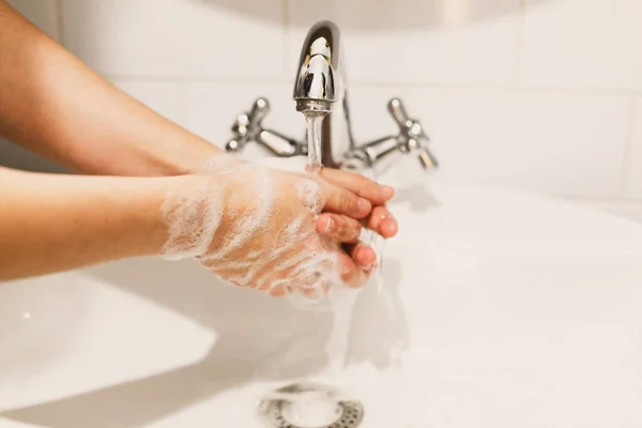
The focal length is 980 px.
Query: From the camera's point of view, how much farther is the faucet @ x=335, y=110 than the faucet spout @ x=324, y=90?
Result: About 0.128m.
Query: Distance from the faucet spout @ x=324, y=90 to the faucet @ x=335, y=110?
Result: About 0.129m.
Query: I'd like the distance from the camera to the spot at pixel x=136, y=31.
Result: About 0.932m.
Query: What's the depth of the spot at pixel x=143, y=27 in this frame?
Result: About 0.931m.
Query: What is the depth value of the spot at pixel x=418, y=264?
Result: About 0.860m.
Query: What distance separates the spot at pixel x=638, y=105 from the camera?
Result: About 0.917m.
